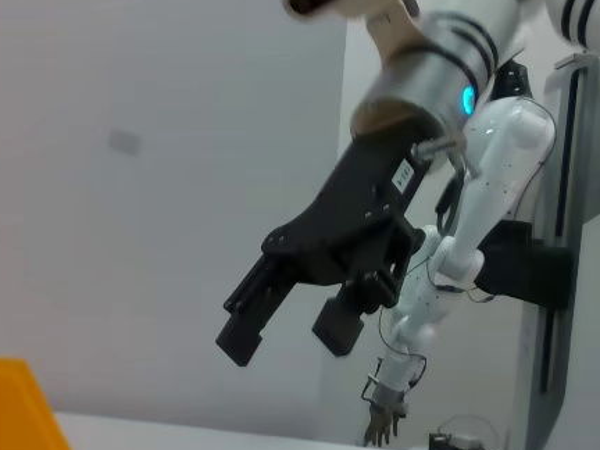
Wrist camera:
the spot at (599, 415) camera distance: 1.971 m
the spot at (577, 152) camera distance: 1.947 m
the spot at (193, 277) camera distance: 0.801 m
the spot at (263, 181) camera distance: 0.795 m
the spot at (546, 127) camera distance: 1.832 m
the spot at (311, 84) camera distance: 0.787 m
